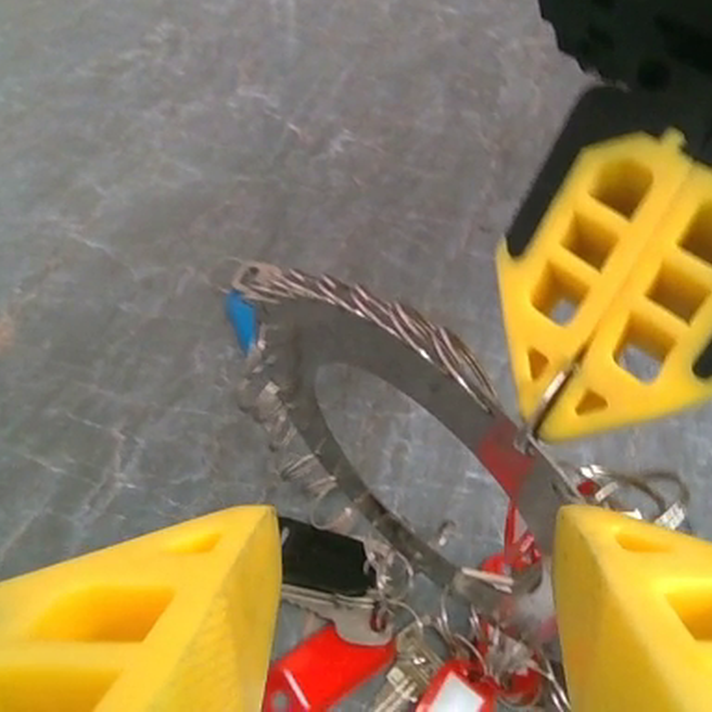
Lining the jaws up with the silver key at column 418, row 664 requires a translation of 0.1 centimeters right and 15.3 centimeters down.
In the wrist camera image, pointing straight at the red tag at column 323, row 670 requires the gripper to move down.
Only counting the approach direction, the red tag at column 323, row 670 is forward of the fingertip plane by 8.8 centimeters.
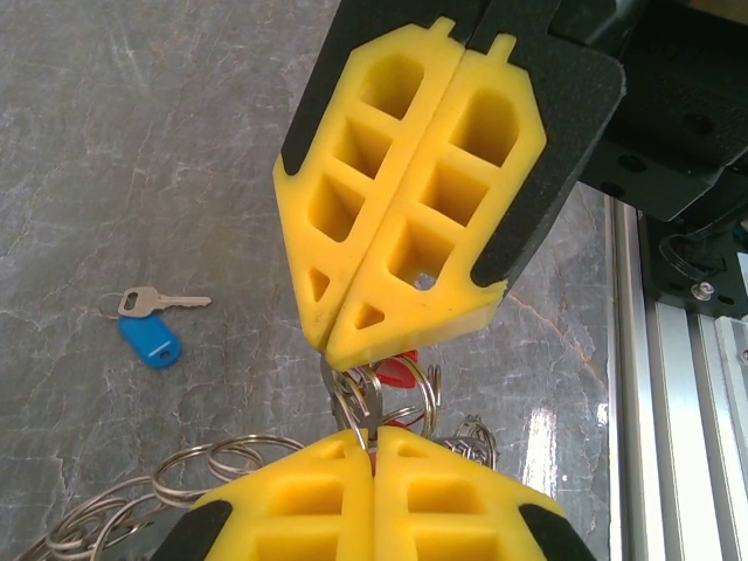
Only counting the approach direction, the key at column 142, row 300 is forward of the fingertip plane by 17.9 centimeters.
